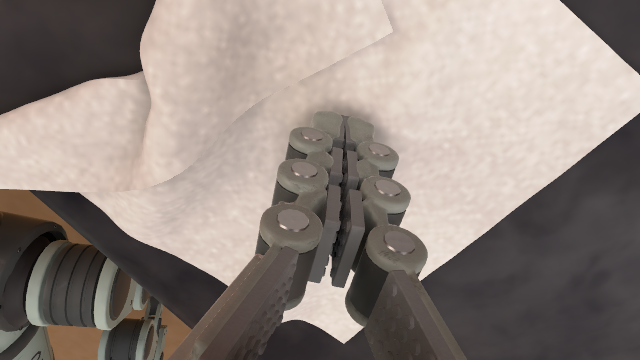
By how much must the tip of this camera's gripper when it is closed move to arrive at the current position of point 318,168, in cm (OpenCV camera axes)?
(-0.7, 0.5, -3.4)

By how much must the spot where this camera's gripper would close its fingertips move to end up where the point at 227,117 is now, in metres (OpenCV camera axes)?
(-0.044, -0.017, 0.007)

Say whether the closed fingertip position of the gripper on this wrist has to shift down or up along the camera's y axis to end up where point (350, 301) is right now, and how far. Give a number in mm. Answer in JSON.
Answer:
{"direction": "down", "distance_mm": 40}

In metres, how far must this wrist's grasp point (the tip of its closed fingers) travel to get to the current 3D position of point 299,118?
0.03

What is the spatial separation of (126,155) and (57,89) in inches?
1.55

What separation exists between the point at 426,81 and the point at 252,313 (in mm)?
113

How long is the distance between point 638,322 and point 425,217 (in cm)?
14.5

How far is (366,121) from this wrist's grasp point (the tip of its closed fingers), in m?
0.02

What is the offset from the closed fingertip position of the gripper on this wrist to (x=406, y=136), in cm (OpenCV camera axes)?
(2.9, -1.0, 1.2)

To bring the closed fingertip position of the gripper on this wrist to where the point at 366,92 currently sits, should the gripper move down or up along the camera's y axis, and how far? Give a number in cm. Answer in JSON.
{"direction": "up", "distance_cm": 2.7}

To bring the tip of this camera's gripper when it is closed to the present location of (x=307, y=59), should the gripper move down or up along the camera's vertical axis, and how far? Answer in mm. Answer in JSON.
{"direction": "up", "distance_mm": 38}

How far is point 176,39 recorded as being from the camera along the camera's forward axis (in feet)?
0.43

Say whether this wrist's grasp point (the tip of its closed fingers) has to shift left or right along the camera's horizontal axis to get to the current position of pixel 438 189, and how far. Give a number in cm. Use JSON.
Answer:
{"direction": "right", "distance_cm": 4.8}

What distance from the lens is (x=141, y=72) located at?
15.5 cm

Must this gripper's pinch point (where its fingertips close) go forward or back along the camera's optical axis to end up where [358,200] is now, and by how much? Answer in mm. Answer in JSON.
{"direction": "back", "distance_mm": 42}

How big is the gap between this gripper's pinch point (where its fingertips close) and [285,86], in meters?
0.04

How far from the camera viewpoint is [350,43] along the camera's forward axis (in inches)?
5.80

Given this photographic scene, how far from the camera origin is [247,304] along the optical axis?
0.07 metres

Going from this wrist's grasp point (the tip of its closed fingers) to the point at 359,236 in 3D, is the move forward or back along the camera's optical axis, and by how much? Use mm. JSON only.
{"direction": "back", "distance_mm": 51}

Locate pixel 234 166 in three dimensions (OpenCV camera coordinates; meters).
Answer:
(-0.039, -0.006, 0.179)
